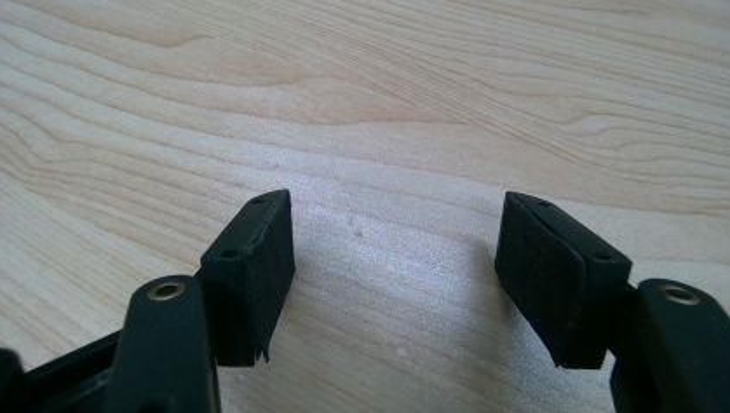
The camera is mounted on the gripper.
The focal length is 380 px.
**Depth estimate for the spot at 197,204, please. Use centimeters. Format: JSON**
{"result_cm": 11.7}

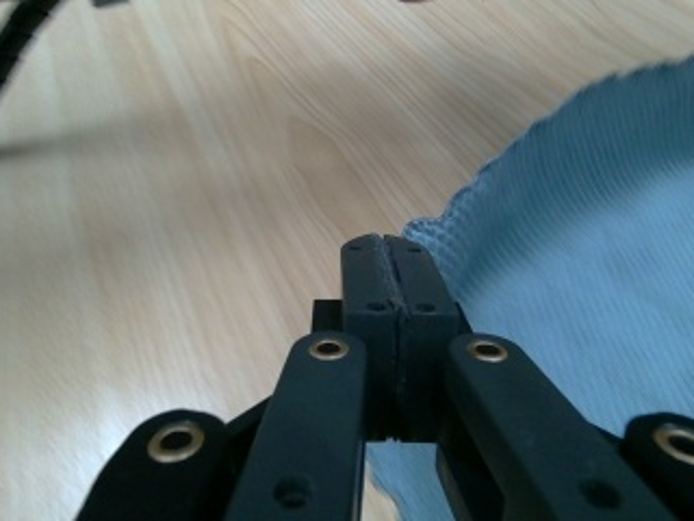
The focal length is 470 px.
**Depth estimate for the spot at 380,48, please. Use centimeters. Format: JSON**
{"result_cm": 27.3}

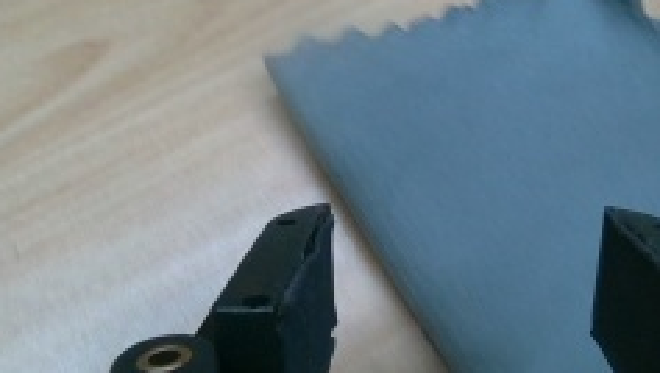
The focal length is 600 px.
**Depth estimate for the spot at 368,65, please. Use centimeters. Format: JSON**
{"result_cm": 17.1}

